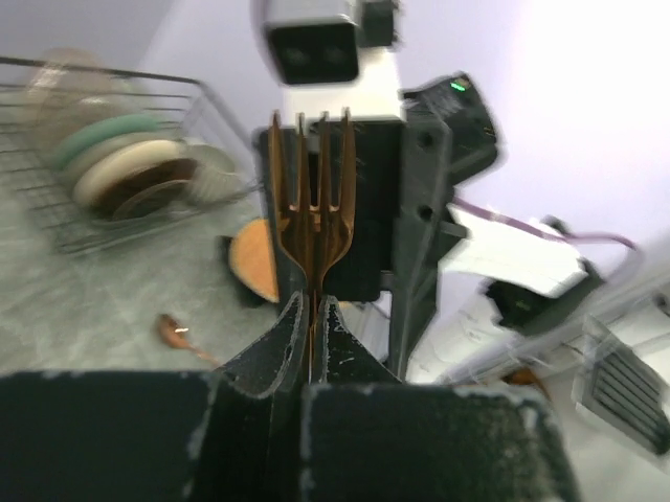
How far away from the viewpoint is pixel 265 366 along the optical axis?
3.18 inches

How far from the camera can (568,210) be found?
741 mm

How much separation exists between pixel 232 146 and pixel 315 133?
71.3 centimetres

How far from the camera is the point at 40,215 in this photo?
527 millimetres

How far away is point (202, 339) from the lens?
23.45 inches

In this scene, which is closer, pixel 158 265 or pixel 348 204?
pixel 348 204

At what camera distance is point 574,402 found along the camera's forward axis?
2.491 feet

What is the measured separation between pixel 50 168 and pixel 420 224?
0.562 meters

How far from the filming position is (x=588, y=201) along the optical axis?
72.4 centimetres

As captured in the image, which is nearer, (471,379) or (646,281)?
(646,281)

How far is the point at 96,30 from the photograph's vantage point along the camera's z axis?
0.664 m

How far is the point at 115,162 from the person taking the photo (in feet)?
1.645

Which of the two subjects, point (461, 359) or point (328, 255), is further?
point (461, 359)

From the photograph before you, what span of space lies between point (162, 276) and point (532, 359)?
2.772ft

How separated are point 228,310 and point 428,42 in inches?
21.78

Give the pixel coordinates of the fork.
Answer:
[311,209]

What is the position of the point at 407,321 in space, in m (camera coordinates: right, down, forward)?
(0.031, 0.028, 0.171)

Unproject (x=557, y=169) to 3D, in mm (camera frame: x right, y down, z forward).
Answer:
(394, -147, 716)
